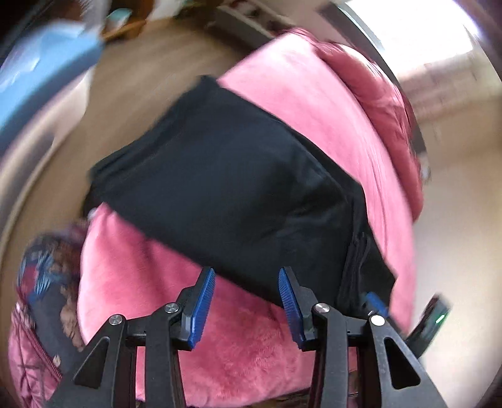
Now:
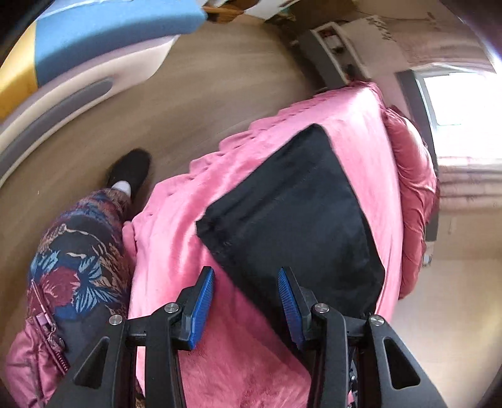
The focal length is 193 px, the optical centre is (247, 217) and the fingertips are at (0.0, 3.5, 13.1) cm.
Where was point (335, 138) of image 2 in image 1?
[236, 78]
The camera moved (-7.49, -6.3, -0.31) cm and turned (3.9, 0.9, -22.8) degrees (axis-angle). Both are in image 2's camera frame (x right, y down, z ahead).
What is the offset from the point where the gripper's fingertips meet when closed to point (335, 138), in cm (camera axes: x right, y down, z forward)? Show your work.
In image 1: (236, 78)
Lens distortion: too large to triangulate
Depth by eye ≈ 27.4 cm
Right of the camera ≈ 14.5 cm
Down from the camera ≈ -13.0 cm
From the fingertips = (right, down, depth) - fingertips = (14.5, -13.0, 27.4) - (0.0, 3.5, 13.1) = (14.5, -16.5, 14.3) cm
Between the fingers? no
